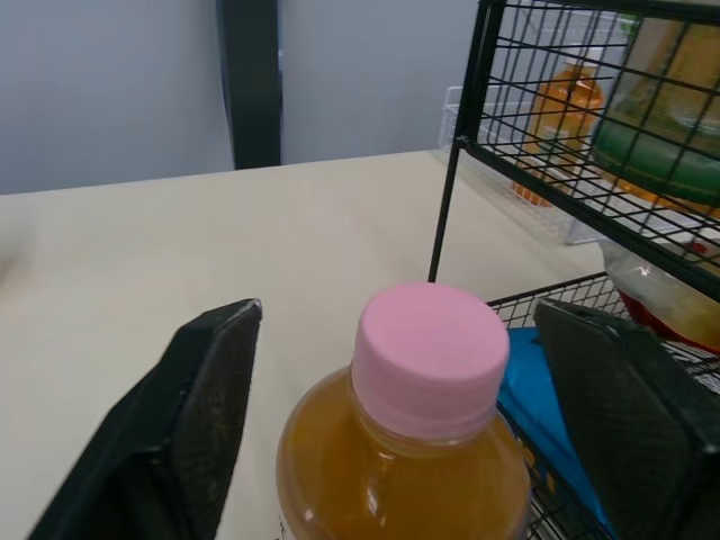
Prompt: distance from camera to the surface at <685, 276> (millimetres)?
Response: 114 millimetres

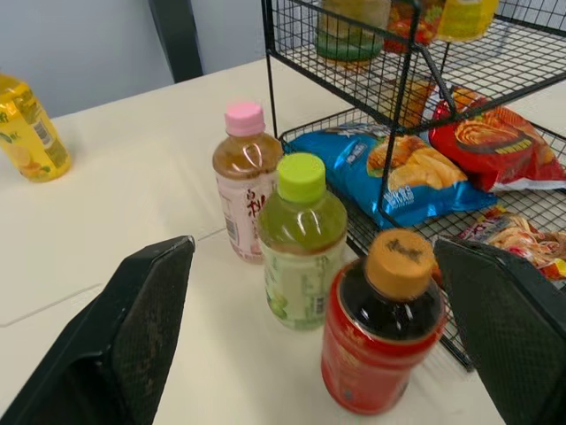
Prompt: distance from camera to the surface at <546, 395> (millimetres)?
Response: 62 millimetres

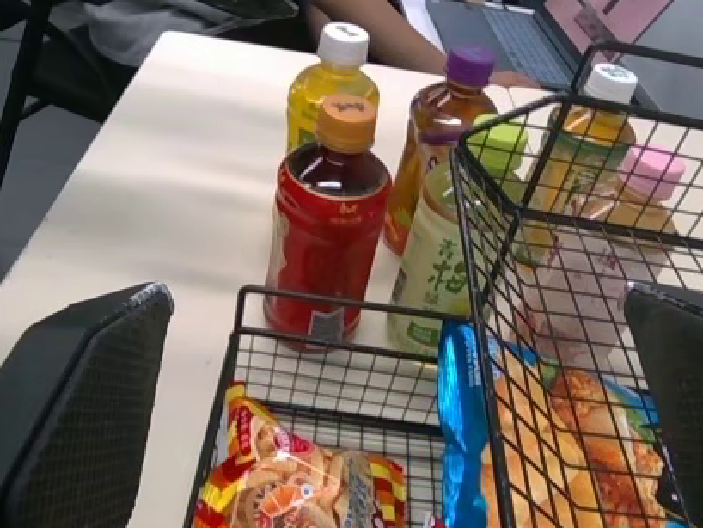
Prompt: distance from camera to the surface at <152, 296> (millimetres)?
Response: 93 millimetres

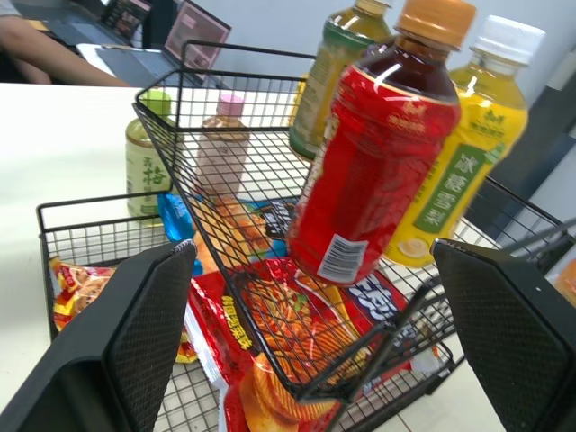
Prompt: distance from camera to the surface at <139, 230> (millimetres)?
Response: 393 millimetres

